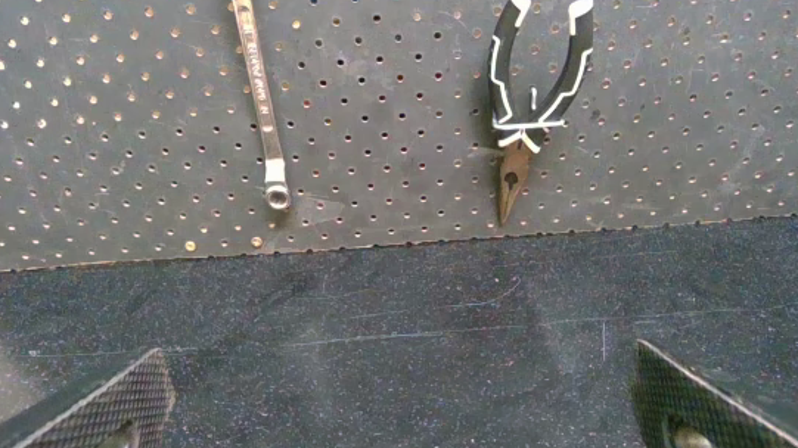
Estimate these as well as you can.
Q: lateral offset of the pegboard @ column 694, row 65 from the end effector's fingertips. right by 19.3cm
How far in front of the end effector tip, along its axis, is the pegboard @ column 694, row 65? ~27.6cm
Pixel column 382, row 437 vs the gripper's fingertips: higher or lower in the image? lower
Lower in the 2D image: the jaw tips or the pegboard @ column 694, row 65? the jaw tips
